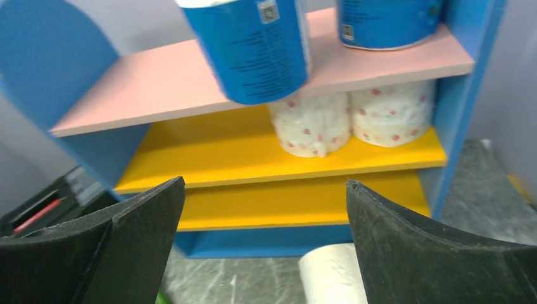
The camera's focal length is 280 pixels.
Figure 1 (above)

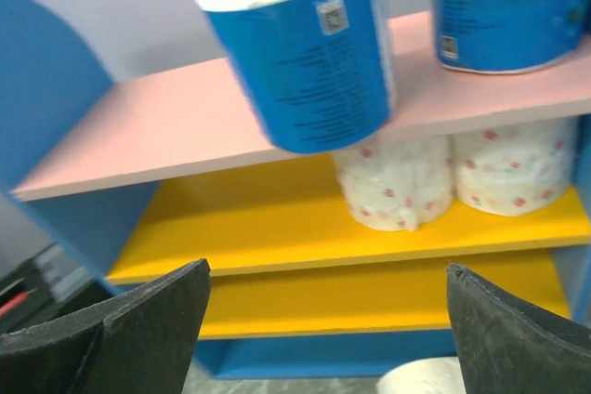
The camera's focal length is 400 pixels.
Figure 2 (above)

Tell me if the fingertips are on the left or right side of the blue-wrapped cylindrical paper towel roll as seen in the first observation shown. Left.
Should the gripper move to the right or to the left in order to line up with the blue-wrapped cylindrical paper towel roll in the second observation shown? Right.
